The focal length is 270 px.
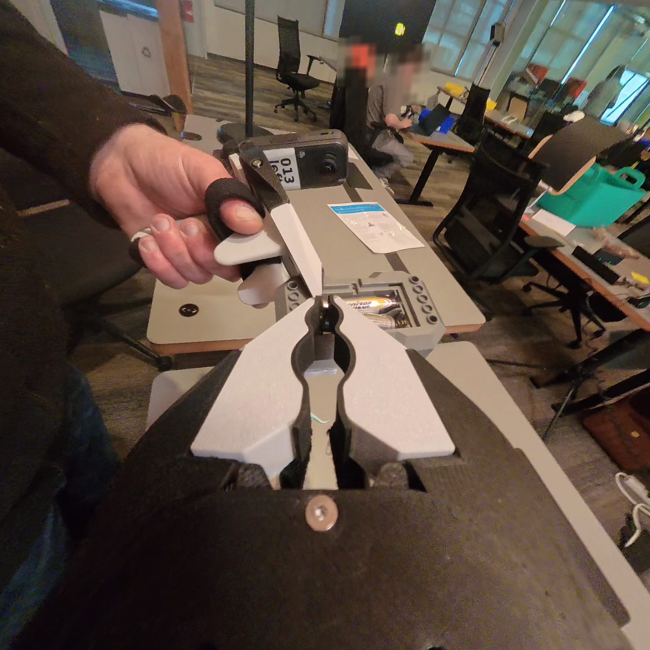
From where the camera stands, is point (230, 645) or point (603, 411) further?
point (603, 411)

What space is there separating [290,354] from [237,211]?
0.122 m

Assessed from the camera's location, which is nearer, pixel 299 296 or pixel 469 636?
pixel 469 636

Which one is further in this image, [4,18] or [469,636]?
[4,18]

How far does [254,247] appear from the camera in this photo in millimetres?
174

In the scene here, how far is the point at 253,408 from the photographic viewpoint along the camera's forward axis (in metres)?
0.074

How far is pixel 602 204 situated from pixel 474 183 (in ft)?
2.870

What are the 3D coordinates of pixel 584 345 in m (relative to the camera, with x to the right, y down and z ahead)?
(1.999, 0.155, 2.104)

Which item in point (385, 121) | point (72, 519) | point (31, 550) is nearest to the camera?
point (31, 550)

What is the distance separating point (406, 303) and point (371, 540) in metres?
0.144

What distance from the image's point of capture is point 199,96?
395.7 cm

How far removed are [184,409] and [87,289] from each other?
43.25 inches

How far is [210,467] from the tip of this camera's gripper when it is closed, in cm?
10.6

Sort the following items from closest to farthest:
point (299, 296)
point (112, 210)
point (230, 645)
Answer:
point (230, 645) → point (299, 296) → point (112, 210)

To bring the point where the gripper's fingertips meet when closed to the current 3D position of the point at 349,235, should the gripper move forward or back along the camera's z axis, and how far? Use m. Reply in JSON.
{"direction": "forward", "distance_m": 0.670}

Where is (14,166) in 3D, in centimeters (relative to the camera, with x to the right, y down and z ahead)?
(-103.7, -52.9, 91.2)

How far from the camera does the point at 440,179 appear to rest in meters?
3.939

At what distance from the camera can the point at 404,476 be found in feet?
0.192

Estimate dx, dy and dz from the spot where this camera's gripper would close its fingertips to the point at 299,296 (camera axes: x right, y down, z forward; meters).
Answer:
(-0.016, -0.002, 0.010)

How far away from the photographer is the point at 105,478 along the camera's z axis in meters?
0.526

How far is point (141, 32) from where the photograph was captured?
303.8cm

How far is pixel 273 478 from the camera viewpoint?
7.2 cm

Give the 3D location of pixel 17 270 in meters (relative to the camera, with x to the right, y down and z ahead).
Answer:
(-0.204, -0.036, 0.181)

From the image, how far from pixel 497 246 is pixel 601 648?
1736 millimetres

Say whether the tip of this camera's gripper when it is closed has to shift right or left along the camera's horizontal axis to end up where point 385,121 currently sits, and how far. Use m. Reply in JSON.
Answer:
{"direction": "right", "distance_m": 0.549}

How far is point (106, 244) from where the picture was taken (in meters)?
0.977

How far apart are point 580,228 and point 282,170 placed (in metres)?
2.357
